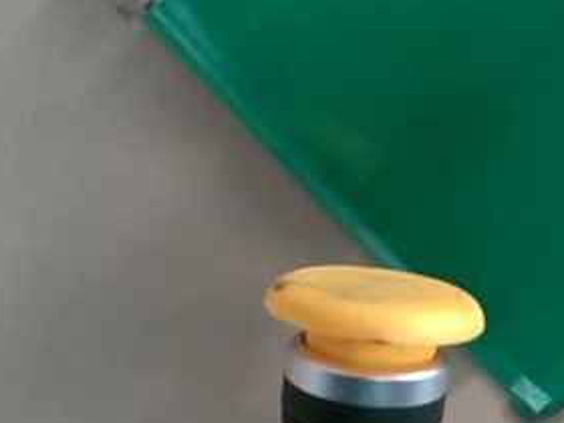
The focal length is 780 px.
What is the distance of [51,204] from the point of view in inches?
10.00

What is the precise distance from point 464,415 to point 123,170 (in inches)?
6.08

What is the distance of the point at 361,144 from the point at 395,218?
0.02m

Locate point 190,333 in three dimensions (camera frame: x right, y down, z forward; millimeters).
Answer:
(-30, 42, 273)

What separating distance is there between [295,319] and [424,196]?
0.07m

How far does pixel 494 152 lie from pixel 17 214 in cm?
15.1

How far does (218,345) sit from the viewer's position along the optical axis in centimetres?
27.5

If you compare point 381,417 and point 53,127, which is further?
point 53,127

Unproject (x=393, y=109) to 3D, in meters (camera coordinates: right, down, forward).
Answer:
(0.026, -0.023, 0.180)

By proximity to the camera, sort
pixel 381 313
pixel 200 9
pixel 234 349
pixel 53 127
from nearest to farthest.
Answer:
pixel 381 313 → pixel 200 9 → pixel 53 127 → pixel 234 349

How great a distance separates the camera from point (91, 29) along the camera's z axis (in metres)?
0.24

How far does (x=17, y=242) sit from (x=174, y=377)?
0.226 ft

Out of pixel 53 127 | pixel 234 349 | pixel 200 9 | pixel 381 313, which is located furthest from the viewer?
pixel 234 349

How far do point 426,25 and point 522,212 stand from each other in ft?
0.17

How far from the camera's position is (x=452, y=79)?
0.18m

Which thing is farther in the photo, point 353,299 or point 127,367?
point 127,367

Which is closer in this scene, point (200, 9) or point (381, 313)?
point (381, 313)

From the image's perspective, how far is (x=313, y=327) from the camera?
0.13 m

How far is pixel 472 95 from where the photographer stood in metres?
0.18

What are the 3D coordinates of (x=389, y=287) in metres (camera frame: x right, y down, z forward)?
(0.019, 0.013, 0.134)

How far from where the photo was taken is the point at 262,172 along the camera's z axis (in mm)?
254

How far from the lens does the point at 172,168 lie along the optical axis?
0.25 metres

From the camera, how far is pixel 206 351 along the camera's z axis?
0.28 meters
